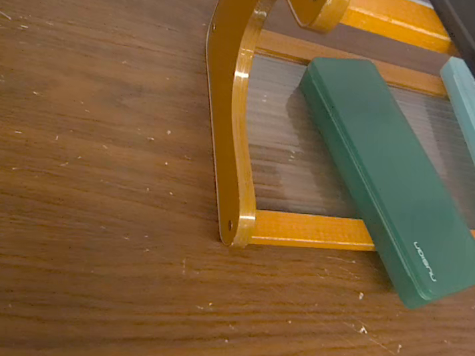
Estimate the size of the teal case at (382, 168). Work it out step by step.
True size ≈ 19.2 cm
Edges: (321, 58), (451, 292)
Size in the image = √((451 − 321)² + (292 − 58)²) = 268 px
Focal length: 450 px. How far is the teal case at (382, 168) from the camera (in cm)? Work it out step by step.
Distance = focal length × true size ÷ size in the image = 450 × 19.2 ÷ 268 = 32.2 cm
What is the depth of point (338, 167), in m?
0.35
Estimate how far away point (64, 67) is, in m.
0.32
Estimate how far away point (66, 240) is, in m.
0.26
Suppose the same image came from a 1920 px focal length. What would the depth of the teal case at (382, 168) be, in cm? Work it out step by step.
Distance = focal length × true size ÷ size in the image = 1920 × 19.2 ÷ 268 = 137.6 cm
